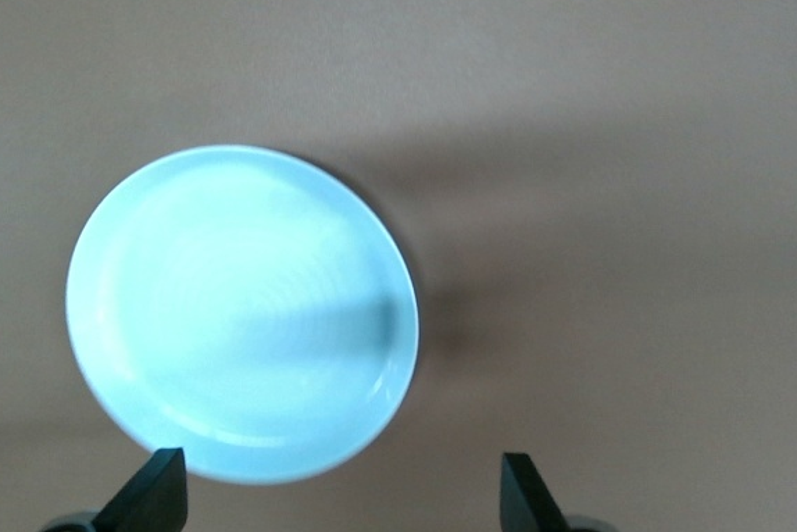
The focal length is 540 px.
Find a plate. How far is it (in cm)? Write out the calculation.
Pixel: (243, 303)
Edge pixels: (67, 314), (417, 314)
Size in pixels = 417 - 67 = 350 px
Real size: about 18.8 cm
Depth = focal length * real size / size in pixels = 540 * 18.8 / 350 = 29.0 cm
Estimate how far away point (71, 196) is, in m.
0.28
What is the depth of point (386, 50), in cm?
25.7
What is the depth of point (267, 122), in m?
0.27
